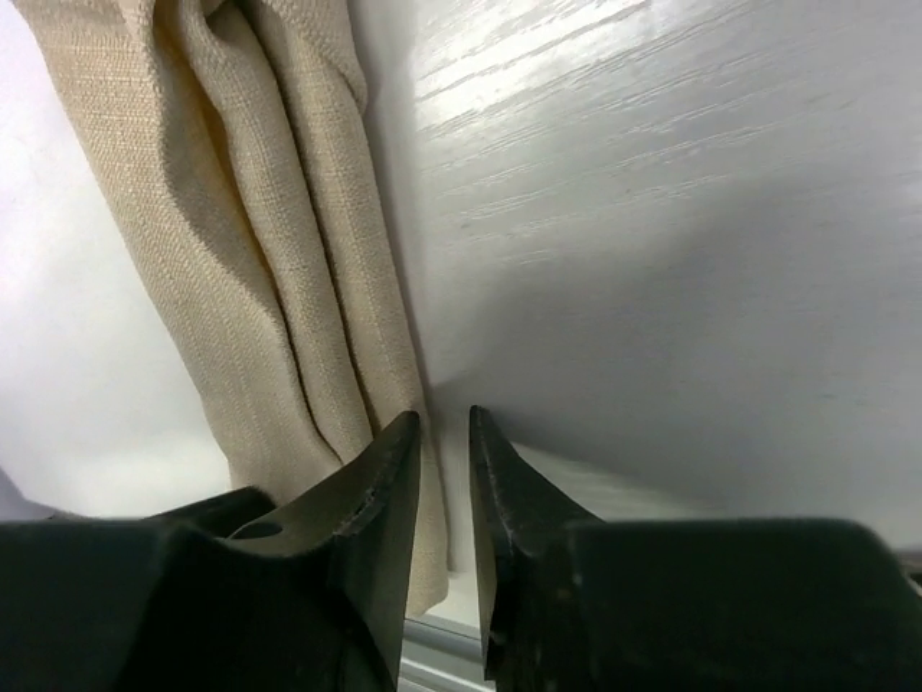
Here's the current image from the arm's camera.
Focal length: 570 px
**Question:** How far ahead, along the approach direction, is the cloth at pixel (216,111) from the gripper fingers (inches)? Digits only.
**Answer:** 1.6

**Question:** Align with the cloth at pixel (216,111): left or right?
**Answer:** left

